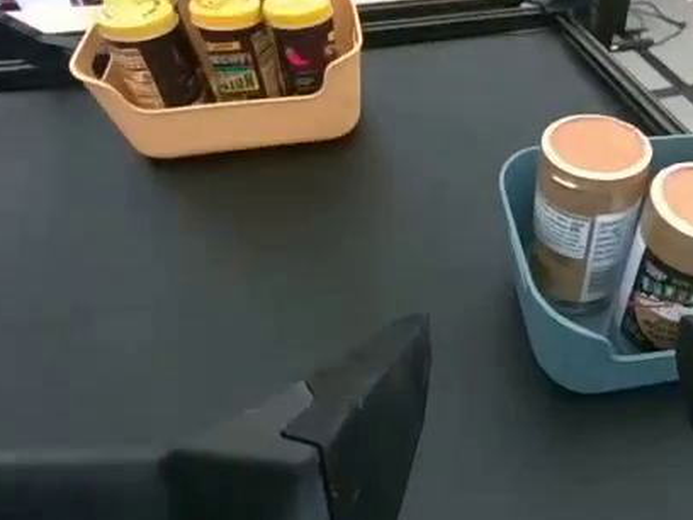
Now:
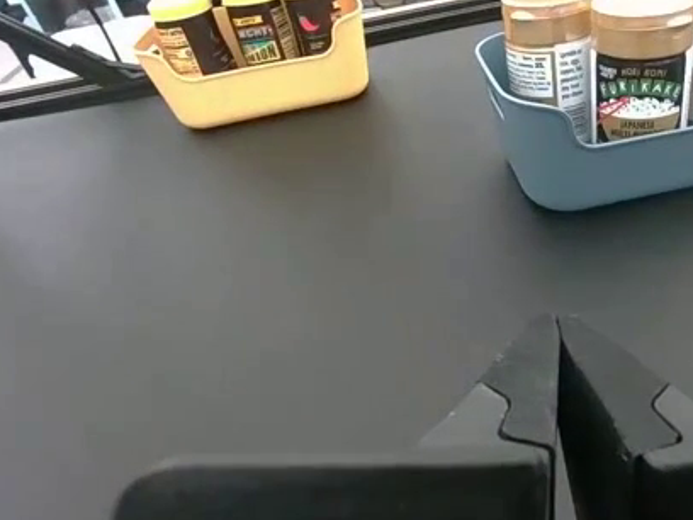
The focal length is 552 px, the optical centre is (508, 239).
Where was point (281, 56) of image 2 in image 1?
[260, 88]
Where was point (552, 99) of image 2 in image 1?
[582, 261]
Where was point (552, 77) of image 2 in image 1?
[587, 243]
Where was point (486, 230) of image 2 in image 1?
[489, 404]
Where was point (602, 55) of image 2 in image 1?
[654, 255]
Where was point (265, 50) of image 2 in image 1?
[242, 78]
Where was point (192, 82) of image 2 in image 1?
[150, 114]
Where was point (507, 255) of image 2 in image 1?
[511, 452]
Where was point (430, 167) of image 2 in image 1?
[428, 281]
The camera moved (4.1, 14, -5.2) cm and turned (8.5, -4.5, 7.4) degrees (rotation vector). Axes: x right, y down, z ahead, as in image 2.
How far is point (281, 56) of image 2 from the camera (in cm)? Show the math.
Same point in image 1: (260, 88)
Lens distortion: small
With the camera's turn undone = (260, 88) rotated by (-8.5, 4.5, -7.4) degrees = (305, 205)
Parallax in y = 205 − 56 = 149 px
Pixels from centre = 205 − 239 = -34 px
Depth = (focal length × move down − pixels from centre × move ahead) / parallax = (552 × 14 − (-34) × (-5.2)) / 149 = (7728 − 176.8) / 149 = 7551.2 / 149 = 50.7 cm
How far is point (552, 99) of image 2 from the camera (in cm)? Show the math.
Same point in image 1: (582, 261)
Lens distortion: small
With the camera's turn undone = (582, 261) rotated by (-8.5, 4.5, -7.4) degrees = (636, 332)
Parallax in y = 332 − 99 = 233 px
Pixels from centre = 332 − 239 = 93 px
Depth = (focal length × move down − pixels from centre × move ahead) / parallax = (552 × 14 − 93 × (-5.2)) / 233 = (7728 − (-483.6)) / 233 = 8211.6 / 233 = 35.2 cm
